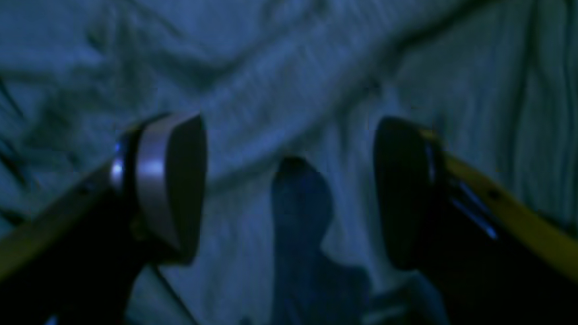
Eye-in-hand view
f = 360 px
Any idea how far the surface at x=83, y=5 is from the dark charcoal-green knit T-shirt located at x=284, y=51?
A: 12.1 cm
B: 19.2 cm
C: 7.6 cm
A
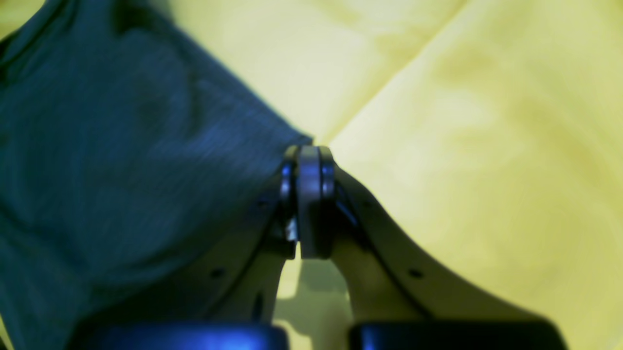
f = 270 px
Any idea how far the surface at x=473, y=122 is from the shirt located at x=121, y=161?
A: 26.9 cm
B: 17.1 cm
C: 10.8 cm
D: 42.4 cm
A
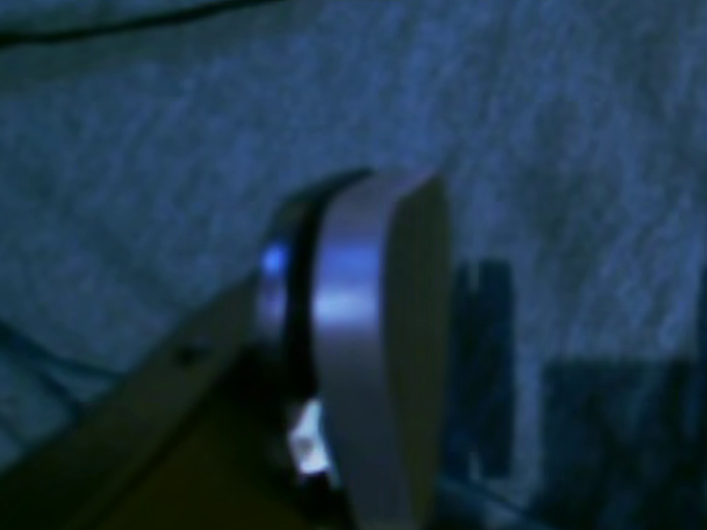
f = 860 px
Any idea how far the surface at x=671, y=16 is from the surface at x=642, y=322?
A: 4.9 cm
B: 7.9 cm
A
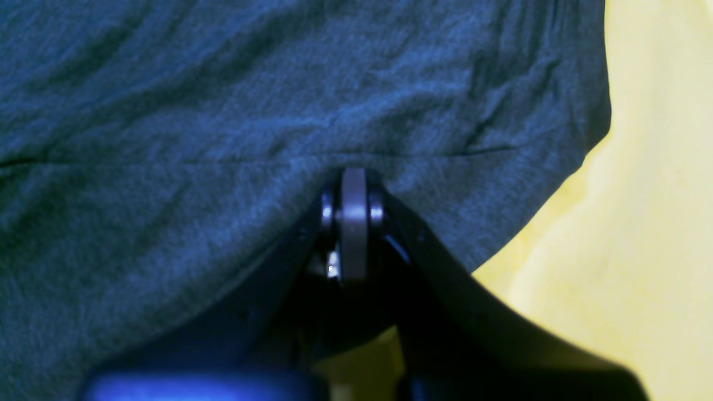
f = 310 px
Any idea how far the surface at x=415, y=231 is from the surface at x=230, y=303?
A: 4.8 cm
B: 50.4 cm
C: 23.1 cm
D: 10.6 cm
A
